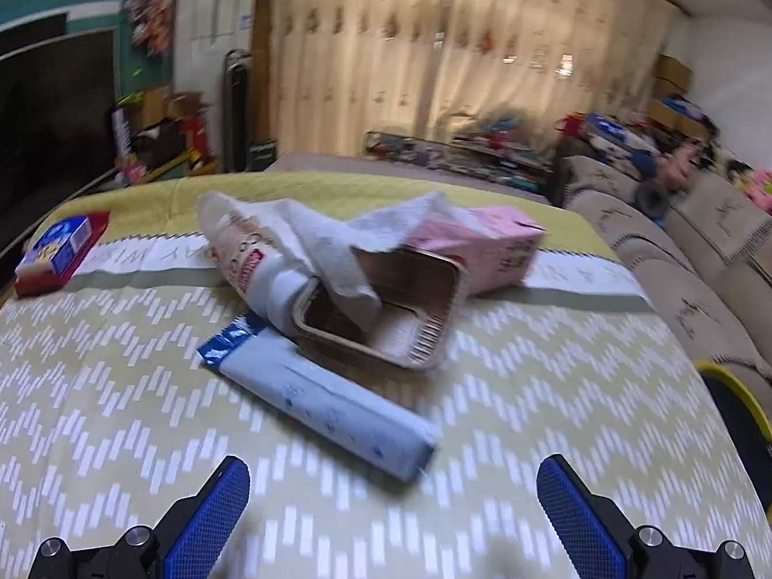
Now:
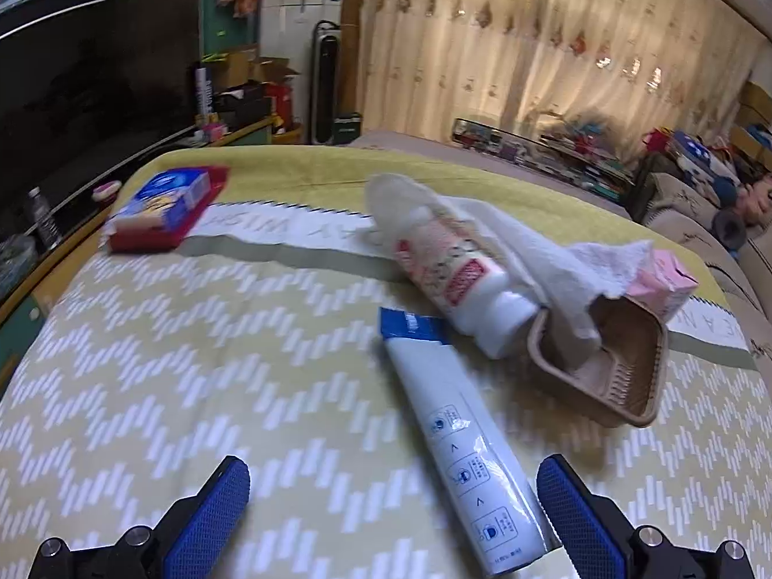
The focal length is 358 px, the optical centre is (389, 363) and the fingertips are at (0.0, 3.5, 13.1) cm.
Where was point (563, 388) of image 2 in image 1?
[343, 351]
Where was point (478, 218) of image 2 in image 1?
[276, 214]
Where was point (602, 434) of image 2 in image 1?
[415, 393]
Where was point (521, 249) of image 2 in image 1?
[301, 230]
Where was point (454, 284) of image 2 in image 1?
[242, 274]
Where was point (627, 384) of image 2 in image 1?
[435, 338]
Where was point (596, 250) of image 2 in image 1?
[379, 214]
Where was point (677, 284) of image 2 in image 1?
[507, 233]
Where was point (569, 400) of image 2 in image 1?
[363, 364]
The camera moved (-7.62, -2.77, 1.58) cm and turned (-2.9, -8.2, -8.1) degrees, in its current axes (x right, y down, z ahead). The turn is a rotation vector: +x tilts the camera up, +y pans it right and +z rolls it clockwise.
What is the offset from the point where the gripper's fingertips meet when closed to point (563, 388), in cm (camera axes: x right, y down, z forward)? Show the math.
Match in image 1: (343, 351)
Lens distortion: too large to triangulate
Estimated depth ≈ 14.1 cm
Right of the camera ≈ 7.5 cm
Down from the camera ≈ 1.1 cm
From the fingertips = (right, down, depth) − fingertips = (7.5, 1.1, 14.1) − (0.0, 3.5, 13.1) = (7.5, -2.4, 1.0) cm
Between the fingers? no
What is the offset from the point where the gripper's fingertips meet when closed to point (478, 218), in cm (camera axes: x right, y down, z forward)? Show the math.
Match in image 1: (276, 214)
Lens distortion: too large to triangulate
Estimated depth ≈ 17.8 cm
Right of the camera ≈ 4.8 cm
Down from the camera ≈ -7.8 cm
From the fingertips = (right, down, depth) − fingertips = (4.8, -7.8, 17.8) − (0.0, 3.5, 13.1) = (4.8, -11.3, 4.7) cm
Between the fingers? no
